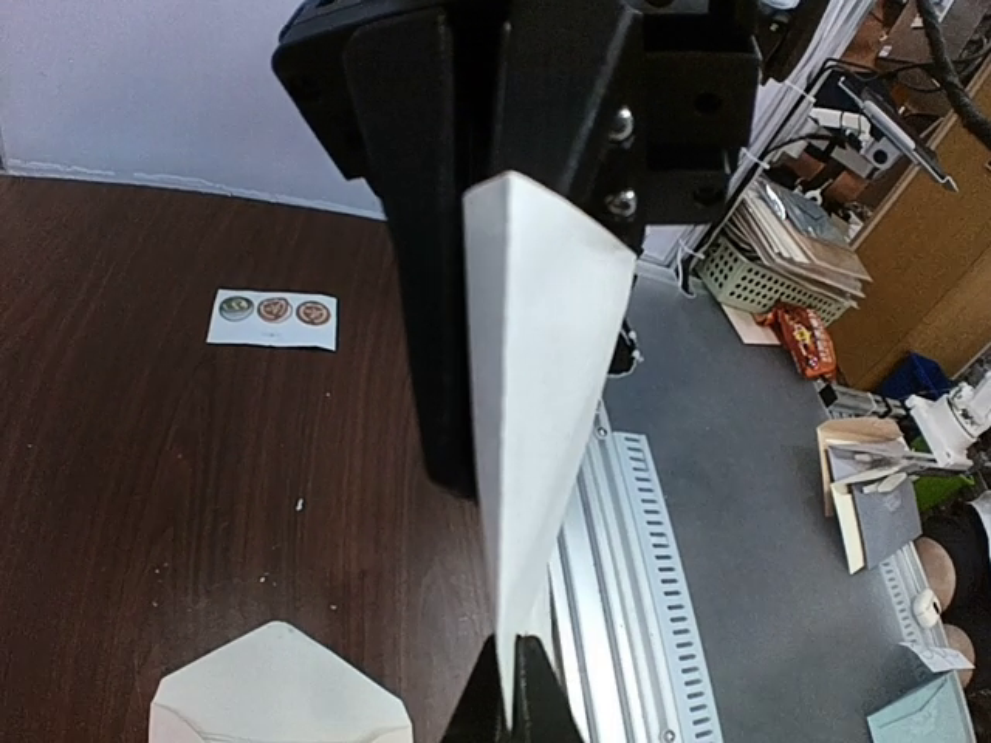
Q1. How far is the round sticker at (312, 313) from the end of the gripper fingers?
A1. 41.8 centimetres

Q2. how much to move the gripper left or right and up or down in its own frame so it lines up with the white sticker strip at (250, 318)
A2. left: 23.4 centimetres / down: 3.1 centimetres

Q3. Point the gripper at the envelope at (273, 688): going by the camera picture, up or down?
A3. down

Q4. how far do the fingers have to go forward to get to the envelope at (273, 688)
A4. 9.4 centimetres

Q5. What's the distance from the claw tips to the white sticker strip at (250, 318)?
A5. 41.6 centimetres

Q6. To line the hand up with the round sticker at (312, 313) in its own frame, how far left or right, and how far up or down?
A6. left: 18.5 centimetres / down: 3.8 centimetres

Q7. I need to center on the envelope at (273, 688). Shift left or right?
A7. left

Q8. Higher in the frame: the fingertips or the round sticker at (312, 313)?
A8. the round sticker at (312, 313)

